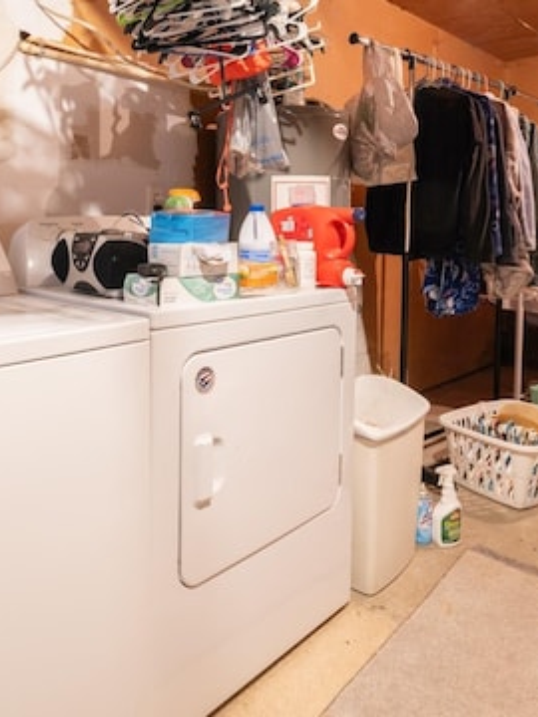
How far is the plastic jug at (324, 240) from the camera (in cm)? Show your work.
Opposite edges: (270, 217), (361, 217)
True span ≈ 24.0 cm
Span in pixels = 361 - 270 = 91 px
Focal length ≈ 640 px
Depth = focal length · true span / span in pixels = 640 · 24.0 / 91 = 168.8 cm
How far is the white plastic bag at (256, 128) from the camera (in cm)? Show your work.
Opposite edges: (251, 85), (272, 173)
True span ≈ 27.6 cm
Span in pixels = √((272 - 251)² + (173 - 85)²) = 90 px
Depth = focal length · true span / span in pixels = 640 · 27.6 / 90 = 196.3 cm
